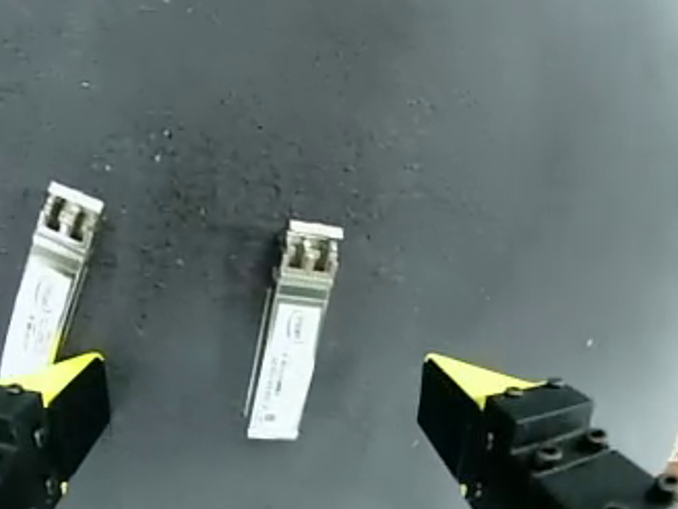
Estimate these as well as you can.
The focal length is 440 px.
Behind the spot at <151, 83>, at a greater camera distance, sits the spot at <418, 48>, by twenty-five millimetres.
The spot at <385, 361> lies at roughly one hundred twenty-nine millimetres from the camera.
The spot at <1, 478> sits forty-eight millimetres from the camera.
